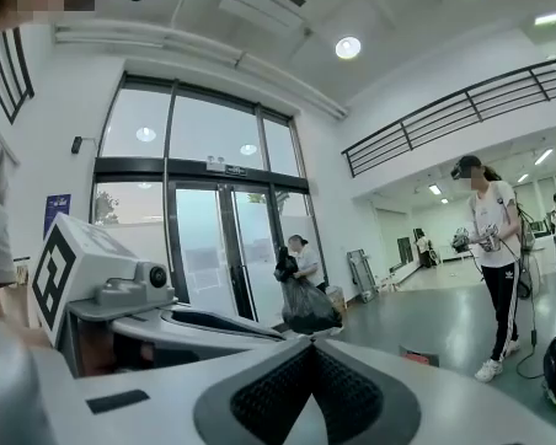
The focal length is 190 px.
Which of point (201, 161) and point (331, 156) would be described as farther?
point (331, 156)

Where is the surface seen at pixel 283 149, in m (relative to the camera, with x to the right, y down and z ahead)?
(0.091, -1.603, 4.041)

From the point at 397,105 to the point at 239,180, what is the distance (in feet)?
12.799

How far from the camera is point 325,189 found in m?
3.877

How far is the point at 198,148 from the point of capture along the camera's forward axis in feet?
9.446

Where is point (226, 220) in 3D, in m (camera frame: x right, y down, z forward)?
(-0.772, -0.035, 2.850)

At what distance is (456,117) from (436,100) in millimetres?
602

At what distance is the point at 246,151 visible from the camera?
11.203 feet

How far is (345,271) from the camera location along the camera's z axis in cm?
353.3

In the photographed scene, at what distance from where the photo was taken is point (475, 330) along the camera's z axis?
1029 mm

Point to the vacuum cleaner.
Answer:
[423,359]

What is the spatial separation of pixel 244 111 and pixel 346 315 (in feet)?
14.604

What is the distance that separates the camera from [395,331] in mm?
1727

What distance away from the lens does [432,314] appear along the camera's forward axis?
180.3 cm

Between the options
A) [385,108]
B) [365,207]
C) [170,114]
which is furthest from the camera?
[365,207]

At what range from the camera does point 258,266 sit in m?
2.913

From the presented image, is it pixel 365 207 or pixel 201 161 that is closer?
pixel 201 161

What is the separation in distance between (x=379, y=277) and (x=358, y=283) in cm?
115.2
